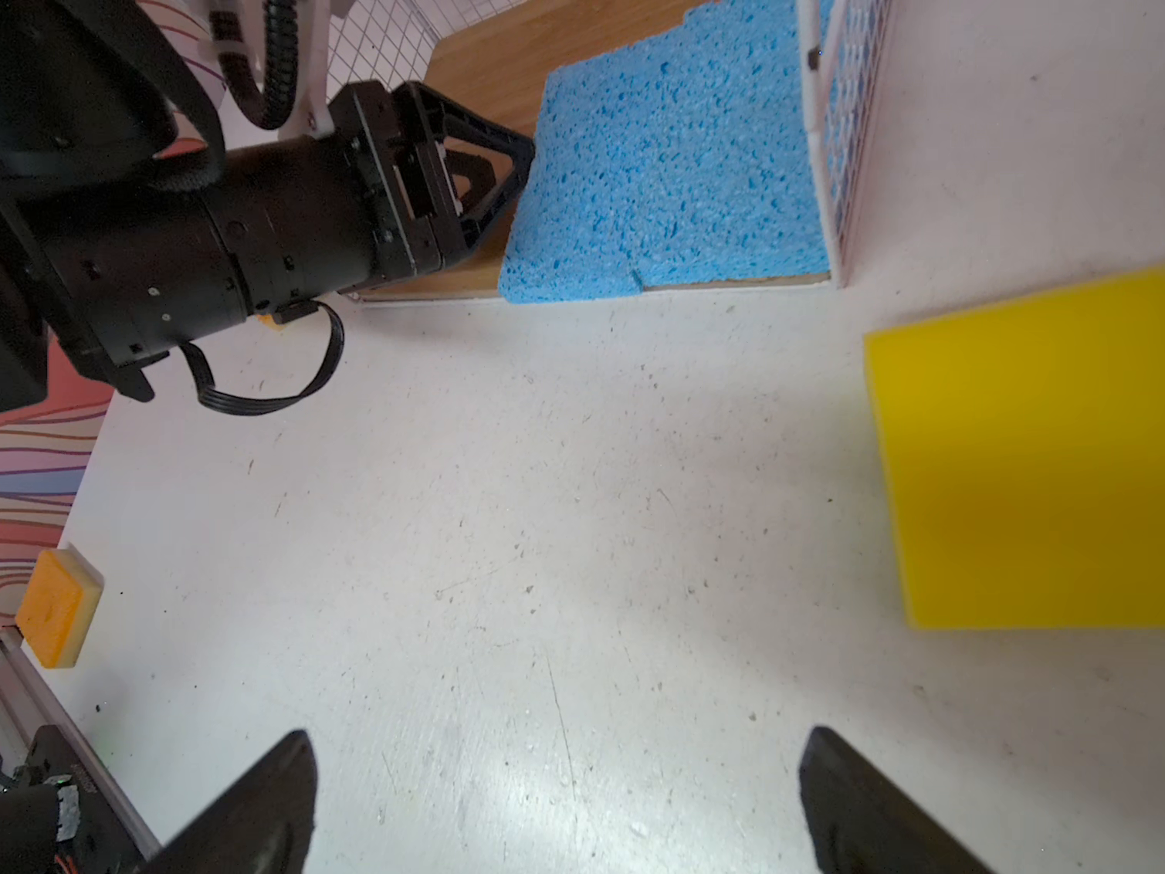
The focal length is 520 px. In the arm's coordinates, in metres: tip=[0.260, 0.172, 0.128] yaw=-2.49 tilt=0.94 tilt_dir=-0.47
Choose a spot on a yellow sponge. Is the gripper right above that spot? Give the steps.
Yellow sponge: pixel (1075, 458)
Spot straight below the gripper: (708, 710)
Gap right in the picture: about 0.108 m
Gap up in the picture: about 0.060 m
Picture right, in the arm's axes = (cos(yaw), sin(yaw)) = (cos(-2.49), sin(-2.49)) = (-0.795, -0.606)
Picture up, in the arm's axes = (-sin(yaw), cos(yaw)) = (0.606, -0.795)
Move = gap right * picture right + gap up * picture up = 0.108 * (-0.795, -0.606) + 0.060 * (0.606, -0.795) = (-0.050, -0.113) m
Target = tip + move = (0.260, 0.172) + (-0.050, -0.113) = (0.210, 0.059) m
Length of the move = sqrt((-0.050)^2 + (-0.113)^2) = 0.124 m
Lined up (within 0.02 m)? 0.124 >= 0.02, so no
